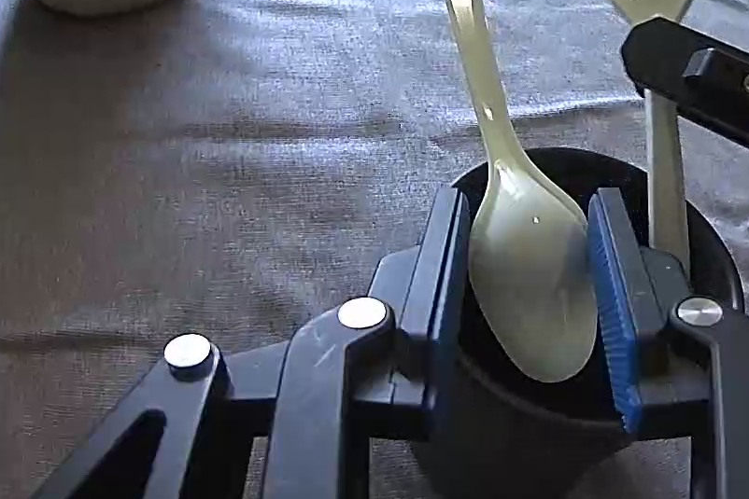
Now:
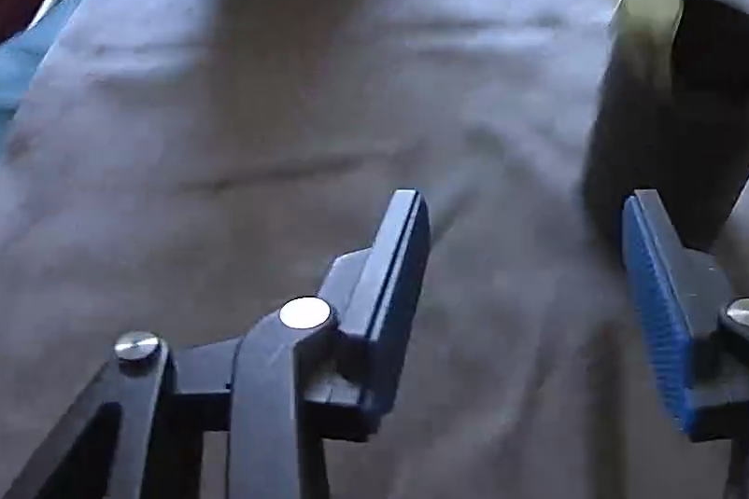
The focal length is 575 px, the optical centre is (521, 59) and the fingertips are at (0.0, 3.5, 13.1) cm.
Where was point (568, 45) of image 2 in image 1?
[400, 160]
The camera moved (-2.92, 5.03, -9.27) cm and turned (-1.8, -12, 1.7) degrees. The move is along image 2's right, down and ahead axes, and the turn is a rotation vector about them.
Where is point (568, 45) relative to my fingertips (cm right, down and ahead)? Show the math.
Same point in image 1: (400, 160)
Lens distortion: small
Corrected for the turn = (400, 160) rotated by (1.8, 12, -1.7) degrees = (525, 141)
Parallax in y = 141 - 45 = 96 px
Pixels from centre = 141 - 59 = 82 px
Depth = (focal length * move down - pixels from centre * move ahead) / parallax = (575 * 5.03 - 82 * (-9.27)) / 96 = (2892.25 - (-760.14)) / 96 = 3652.39 / 96 = 38.0 cm
Right of the camera = (x - centre x) * depth / focal length = (568 - 521) * 38.0 / 575 = 3.1 cm
Down from the camera = (y - centre y) * depth / focal length = (45 - 59) * 38.0 / 575 = -0.9 cm
From the fingertips = (right, down, depth) - fingertips = (3.1, -0.9, 38.0) - (0.0, 3.5, 13.1) = (3.1, -4.4, 24.9) cm
If I closed now, would that point be between the fingertips? no
